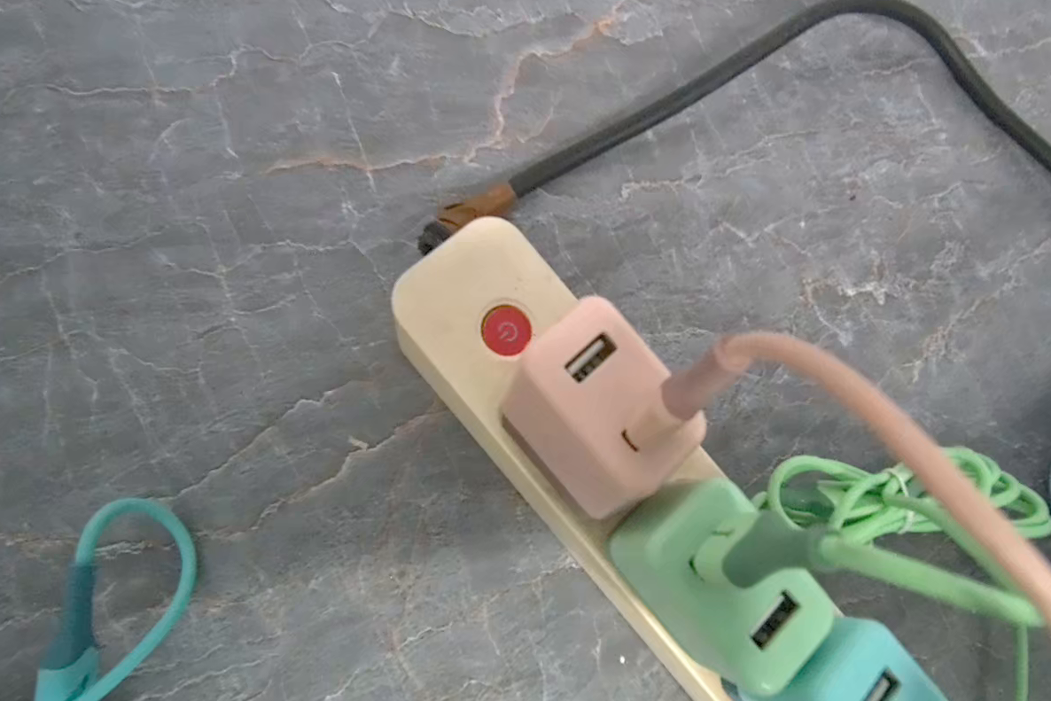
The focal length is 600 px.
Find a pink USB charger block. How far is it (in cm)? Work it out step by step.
Position in the image: (588, 373)
Edges: (536, 336), (661, 485)
Apparent span = √((661 − 536)² + (485 − 336)²) = 194 px
Actual span ≈ 3.9 cm
Distance = focal length × actual span ÷ apparent span = 600 × 3.9 ÷ 194 = 12.1 cm
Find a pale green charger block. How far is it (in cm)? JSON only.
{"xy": [754, 631], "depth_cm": 12.3}
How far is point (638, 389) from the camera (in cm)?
12.8
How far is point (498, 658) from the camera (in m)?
0.19
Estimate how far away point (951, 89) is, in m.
0.27
